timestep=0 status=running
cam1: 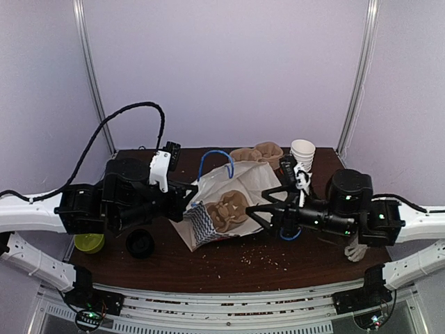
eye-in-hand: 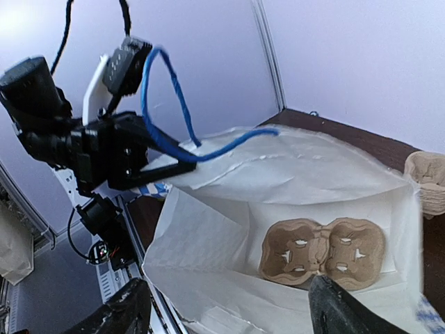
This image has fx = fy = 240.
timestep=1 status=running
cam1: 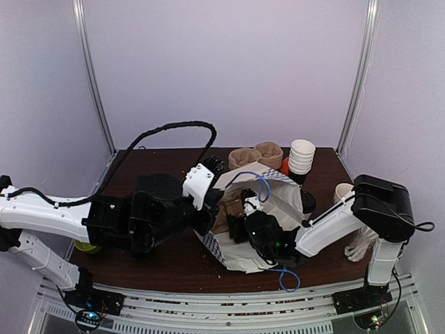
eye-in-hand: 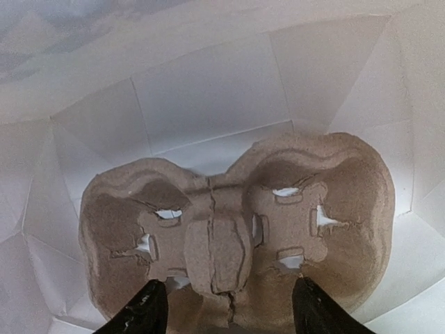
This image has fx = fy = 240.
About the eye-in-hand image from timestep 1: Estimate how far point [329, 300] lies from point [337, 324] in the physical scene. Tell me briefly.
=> They're about 1.4 cm apart.
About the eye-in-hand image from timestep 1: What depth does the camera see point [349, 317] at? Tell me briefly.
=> Estimated at 5.7 cm.
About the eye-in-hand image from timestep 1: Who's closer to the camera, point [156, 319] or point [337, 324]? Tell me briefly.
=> point [337, 324]
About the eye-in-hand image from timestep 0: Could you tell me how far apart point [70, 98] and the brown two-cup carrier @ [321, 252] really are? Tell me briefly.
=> It comes to 69.4 cm.
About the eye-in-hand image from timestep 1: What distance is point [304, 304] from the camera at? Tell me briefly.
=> Maybe 7.7 cm.
